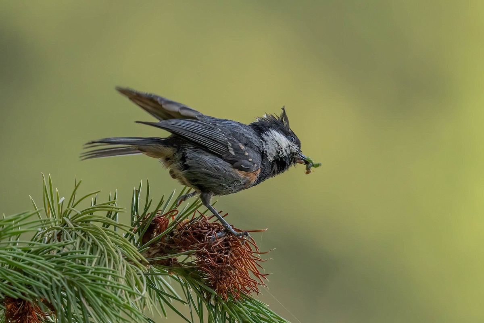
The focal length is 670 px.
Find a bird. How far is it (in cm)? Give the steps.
Pixel: (208, 148)
Edges: (88, 142), (307, 164)
Apparent size = sqrt((307 - 88)**2 + (164 - 142)**2) = 220 px
Real size ~ 10.5 cm
Distance from the camera = focal length * real size / apparent size = 670 * 10.5 / 220 = 32.0 cm
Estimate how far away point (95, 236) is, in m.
0.214
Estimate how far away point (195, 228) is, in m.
0.240
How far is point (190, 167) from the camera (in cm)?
31.7
